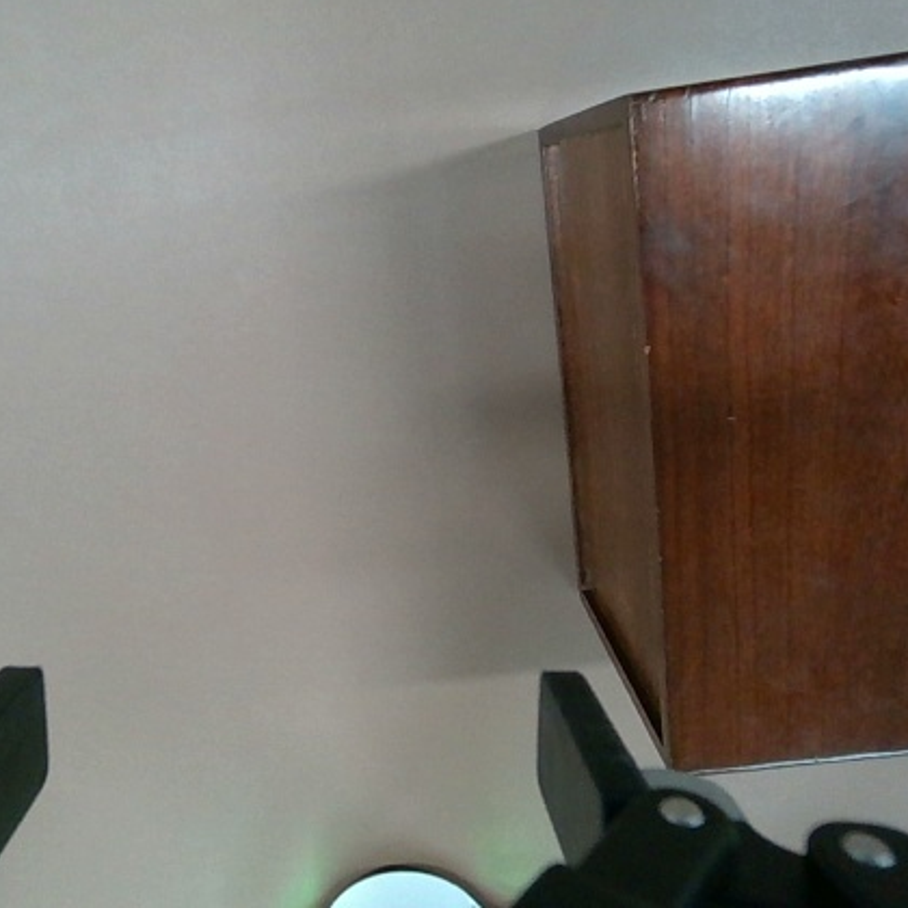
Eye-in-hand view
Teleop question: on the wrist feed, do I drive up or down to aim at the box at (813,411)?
Up, in the camera frame.
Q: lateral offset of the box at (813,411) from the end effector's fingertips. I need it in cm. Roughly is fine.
Best guess: 23 cm right.
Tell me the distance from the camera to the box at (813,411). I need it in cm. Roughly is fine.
Approximately 39 cm.
